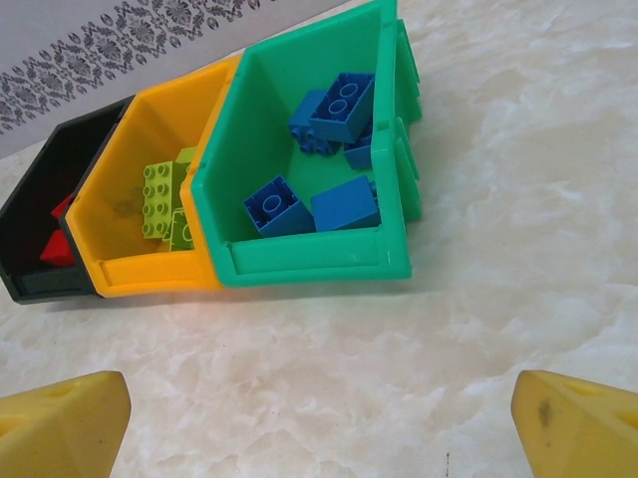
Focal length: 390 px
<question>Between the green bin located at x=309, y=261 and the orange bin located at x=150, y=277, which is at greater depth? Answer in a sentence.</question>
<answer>Between the orange bin located at x=150, y=277 and the green bin located at x=309, y=261, the one that lies farther from the camera is the orange bin.</answer>
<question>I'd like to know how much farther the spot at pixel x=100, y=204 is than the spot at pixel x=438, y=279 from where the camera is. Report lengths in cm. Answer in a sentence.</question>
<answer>Taking the spot at pixel x=438, y=279 as the reference, the spot at pixel x=100, y=204 is farther away by 7.9 centimeters.</answer>
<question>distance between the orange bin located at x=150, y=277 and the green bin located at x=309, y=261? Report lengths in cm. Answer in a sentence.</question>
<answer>Going straight from the orange bin located at x=150, y=277 to the green bin located at x=309, y=261 covers 12.8 centimeters.</answer>
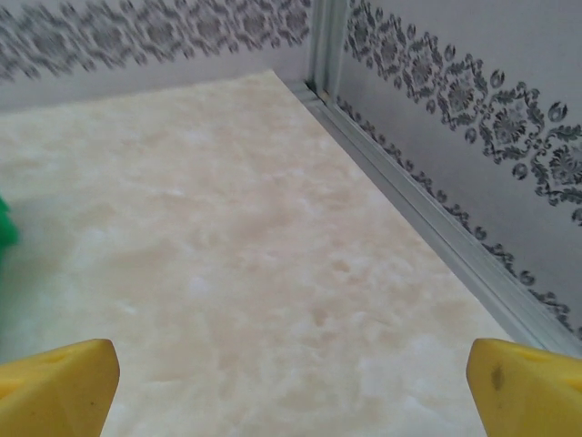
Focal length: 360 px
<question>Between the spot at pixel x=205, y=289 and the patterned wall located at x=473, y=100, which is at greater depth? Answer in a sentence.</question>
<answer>Between the patterned wall located at x=473, y=100 and the spot at pixel x=205, y=289, the one that lies farther from the camera is the patterned wall located at x=473, y=100.</answer>
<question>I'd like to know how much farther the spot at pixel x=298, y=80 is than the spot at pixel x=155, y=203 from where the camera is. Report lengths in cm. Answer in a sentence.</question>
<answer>Taking the spot at pixel x=155, y=203 as the reference, the spot at pixel x=298, y=80 is farther away by 22.4 centimeters.</answer>
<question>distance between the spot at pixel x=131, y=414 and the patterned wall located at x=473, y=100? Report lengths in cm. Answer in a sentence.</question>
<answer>Going straight from the spot at pixel x=131, y=414 to the patterned wall located at x=473, y=100 covers 36.2 centimeters.</answer>
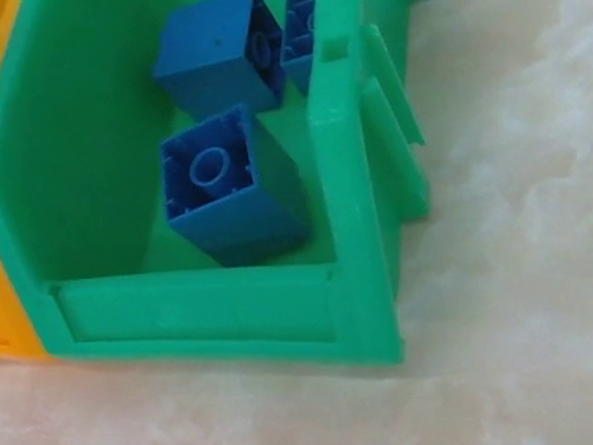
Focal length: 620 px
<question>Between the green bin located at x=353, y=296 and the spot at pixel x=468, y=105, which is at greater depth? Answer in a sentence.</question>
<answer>Between the spot at pixel x=468, y=105 and the green bin located at x=353, y=296, the one that lies farther from the camera is the spot at pixel x=468, y=105.</answer>
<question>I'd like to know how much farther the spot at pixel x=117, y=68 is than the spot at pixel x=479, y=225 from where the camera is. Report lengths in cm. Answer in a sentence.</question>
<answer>Taking the spot at pixel x=479, y=225 as the reference, the spot at pixel x=117, y=68 is farther away by 4.4 centimeters.</answer>
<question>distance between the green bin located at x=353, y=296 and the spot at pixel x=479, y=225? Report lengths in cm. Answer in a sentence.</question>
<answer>Going straight from the green bin located at x=353, y=296 to the spot at pixel x=479, y=225 covers 6.1 centimeters.</answer>
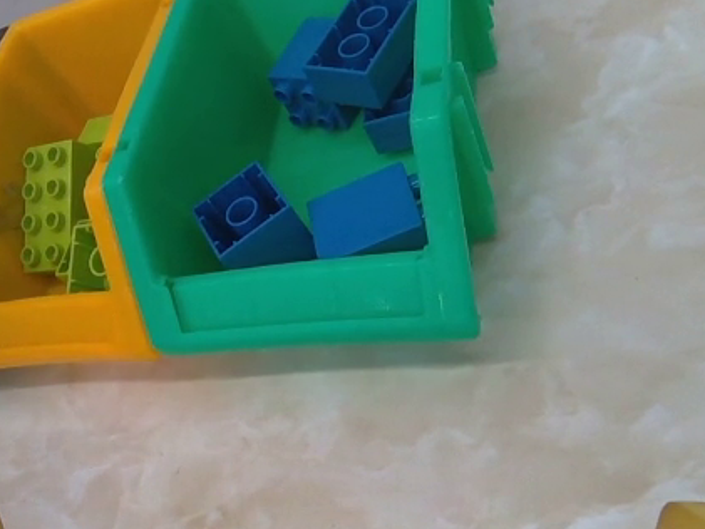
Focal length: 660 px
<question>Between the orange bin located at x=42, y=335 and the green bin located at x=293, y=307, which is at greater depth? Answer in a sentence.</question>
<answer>Between the green bin located at x=293, y=307 and the orange bin located at x=42, y=335, the one that lies farther from the camera is the orange bin.</answer>
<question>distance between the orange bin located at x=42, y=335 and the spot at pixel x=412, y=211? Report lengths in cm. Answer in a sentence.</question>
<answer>Going straight from the orange bin located at x=42, y=335 to the spot at pixel x=412, y=211 covers 16.0 centimeters.</answer>
